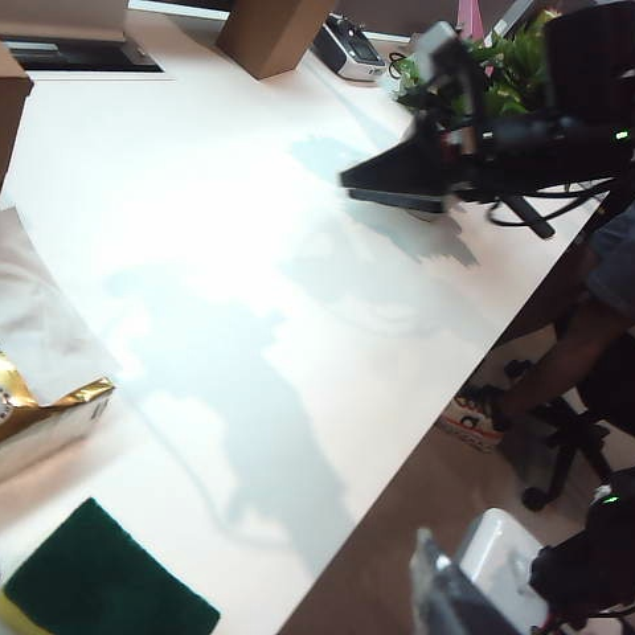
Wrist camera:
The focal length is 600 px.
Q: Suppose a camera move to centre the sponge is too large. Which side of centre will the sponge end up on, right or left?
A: right
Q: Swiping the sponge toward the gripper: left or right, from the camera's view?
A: right
